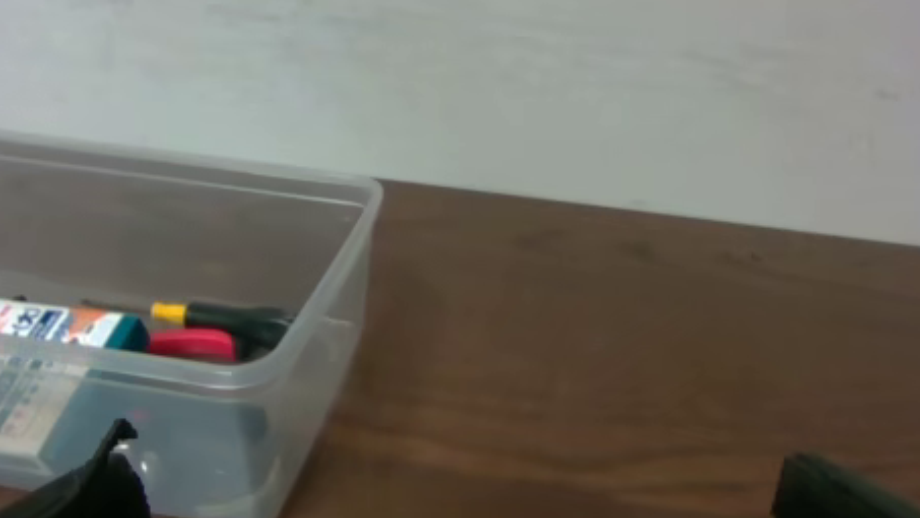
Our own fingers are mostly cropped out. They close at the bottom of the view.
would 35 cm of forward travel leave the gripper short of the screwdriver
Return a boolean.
False

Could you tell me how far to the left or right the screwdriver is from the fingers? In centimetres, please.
11.2 cm left.

